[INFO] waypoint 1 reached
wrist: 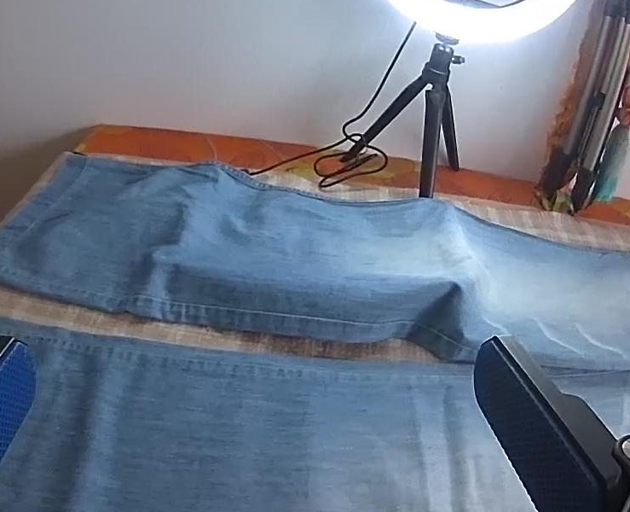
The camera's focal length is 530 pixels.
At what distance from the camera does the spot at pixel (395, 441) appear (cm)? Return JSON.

{"estimate_cm": 37.9}

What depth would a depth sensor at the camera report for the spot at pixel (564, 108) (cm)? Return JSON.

{"estimate_cm": 63.7}

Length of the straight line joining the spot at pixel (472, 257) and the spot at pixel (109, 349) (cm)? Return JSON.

{"estimate_cm": 34.9}

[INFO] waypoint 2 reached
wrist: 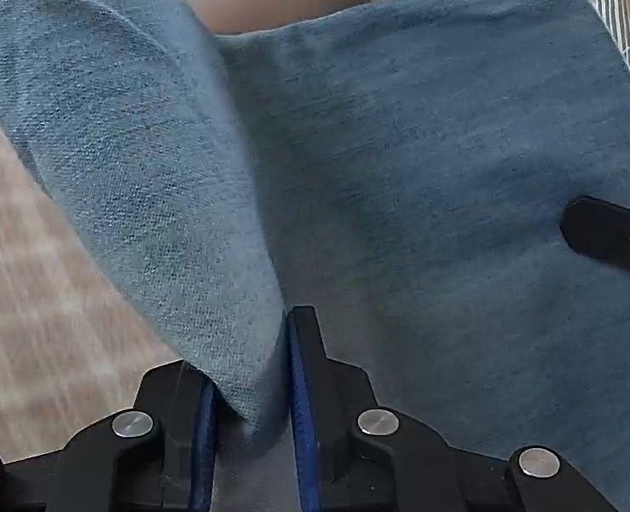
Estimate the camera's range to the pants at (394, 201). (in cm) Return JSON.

{"estimate_cm": 17.4}

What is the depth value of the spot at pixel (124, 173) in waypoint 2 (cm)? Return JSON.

{"estimate_cm": 9.6}

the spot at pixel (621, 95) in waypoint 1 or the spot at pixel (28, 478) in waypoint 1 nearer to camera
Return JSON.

{"estimate": "spot at pixel (28, 478) in waypoint 1"}

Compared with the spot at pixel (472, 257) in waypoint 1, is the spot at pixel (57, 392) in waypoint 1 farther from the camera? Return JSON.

{"estimate": false}

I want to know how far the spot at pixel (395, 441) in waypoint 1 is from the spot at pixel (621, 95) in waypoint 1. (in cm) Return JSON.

{"estimate_cm": 51.0}

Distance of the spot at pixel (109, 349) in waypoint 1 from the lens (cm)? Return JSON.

{"estimate_cm": 40.3}

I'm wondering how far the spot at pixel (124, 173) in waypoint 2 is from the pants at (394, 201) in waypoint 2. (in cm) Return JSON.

{"estimate_cm": 10.0}

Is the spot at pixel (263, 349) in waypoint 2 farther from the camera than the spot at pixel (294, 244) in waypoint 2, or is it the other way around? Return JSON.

{"estimate": "spot at pixel (294, 244) in waypoint 2"}

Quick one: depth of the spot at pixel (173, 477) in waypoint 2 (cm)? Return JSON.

{"estimate_cm": 7.2}

